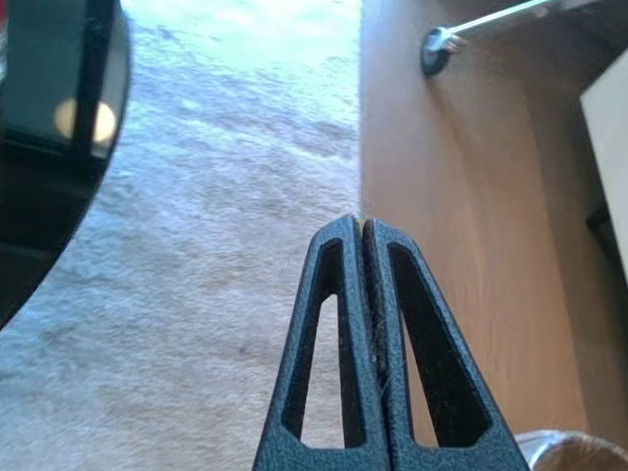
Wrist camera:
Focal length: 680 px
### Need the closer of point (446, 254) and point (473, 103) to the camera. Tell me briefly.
Point (446, 254), it seems.

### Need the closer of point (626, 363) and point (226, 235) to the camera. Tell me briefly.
Point (226, 235), it seems.

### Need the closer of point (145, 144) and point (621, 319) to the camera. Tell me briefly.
Point (145, 144), it seems.

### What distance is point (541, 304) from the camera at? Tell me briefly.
It's roughly 1.24 meters from the lens.

